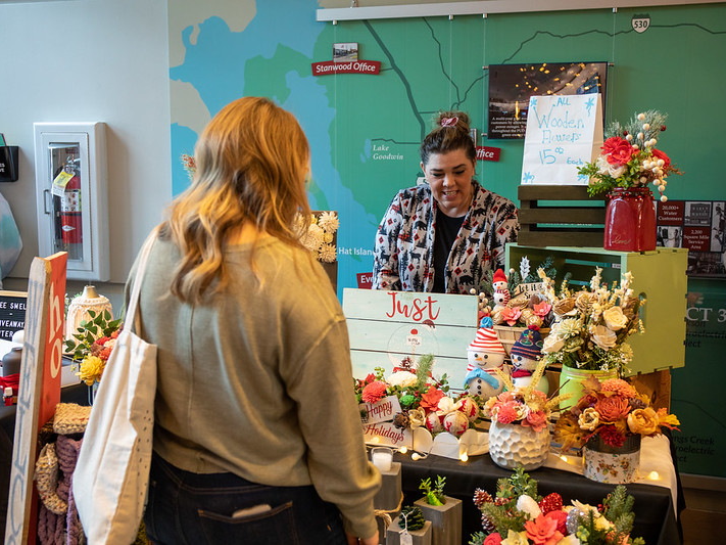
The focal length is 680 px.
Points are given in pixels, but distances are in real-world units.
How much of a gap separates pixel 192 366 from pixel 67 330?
1.64m

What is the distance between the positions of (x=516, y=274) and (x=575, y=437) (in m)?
0.67

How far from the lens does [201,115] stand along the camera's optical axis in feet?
13.9

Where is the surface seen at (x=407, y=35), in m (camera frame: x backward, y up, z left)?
(-3.82, 1.34, -0.25)

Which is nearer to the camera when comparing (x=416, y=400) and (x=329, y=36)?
(x=416, y=400)

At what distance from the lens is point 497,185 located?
380 cm

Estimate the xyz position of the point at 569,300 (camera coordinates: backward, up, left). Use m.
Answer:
(-1.78, -0.07, -0.54)

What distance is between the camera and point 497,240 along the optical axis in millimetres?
2670

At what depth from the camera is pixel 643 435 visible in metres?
1.60

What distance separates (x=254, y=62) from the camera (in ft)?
13.5

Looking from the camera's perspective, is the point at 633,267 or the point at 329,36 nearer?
the point at 633,267

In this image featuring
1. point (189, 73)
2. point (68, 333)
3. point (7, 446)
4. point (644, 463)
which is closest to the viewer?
point (644, 463)

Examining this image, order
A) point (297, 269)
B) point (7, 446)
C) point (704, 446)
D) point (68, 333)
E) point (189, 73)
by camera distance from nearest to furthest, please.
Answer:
point (297, 269), point (7, 446), point (68, 333), point (704, 446), point (189, 73)

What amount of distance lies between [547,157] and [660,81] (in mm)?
1731

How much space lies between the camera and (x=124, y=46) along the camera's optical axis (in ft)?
14.4

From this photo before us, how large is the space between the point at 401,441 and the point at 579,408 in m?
0.48

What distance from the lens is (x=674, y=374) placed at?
3.56 metres

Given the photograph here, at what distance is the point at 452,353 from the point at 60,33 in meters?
3.85

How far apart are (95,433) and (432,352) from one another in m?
1.04

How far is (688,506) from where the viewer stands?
348 cm

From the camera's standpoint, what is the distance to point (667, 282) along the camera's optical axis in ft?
6.64

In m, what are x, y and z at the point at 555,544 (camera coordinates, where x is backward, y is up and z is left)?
(-1.45, -0.58, -0.41)

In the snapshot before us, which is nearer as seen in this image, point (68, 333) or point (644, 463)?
point (644, 463)
